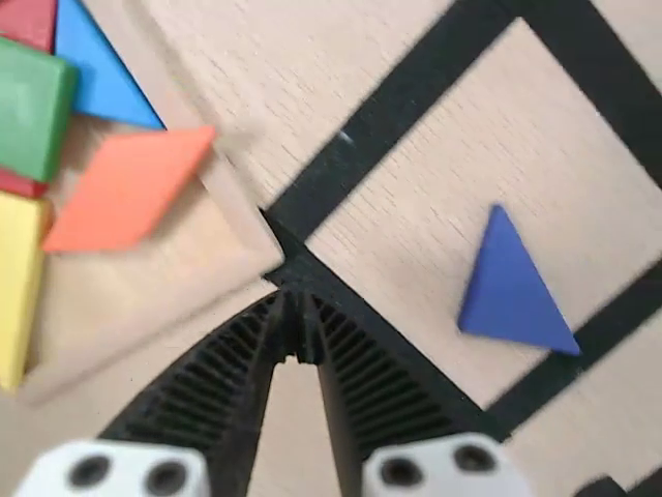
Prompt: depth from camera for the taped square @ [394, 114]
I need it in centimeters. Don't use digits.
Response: sixteen centimetres

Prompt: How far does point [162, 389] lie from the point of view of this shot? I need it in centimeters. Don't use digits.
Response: nine centimetres

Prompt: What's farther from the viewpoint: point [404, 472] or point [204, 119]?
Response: point [204, 119]

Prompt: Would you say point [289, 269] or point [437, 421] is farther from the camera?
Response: point [289, 269]

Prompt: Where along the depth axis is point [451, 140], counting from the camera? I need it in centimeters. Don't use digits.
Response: sixteen centimetres

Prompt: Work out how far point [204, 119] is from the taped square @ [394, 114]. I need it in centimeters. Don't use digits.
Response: six centimetres

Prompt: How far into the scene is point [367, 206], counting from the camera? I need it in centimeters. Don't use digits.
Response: seventeen centimetres

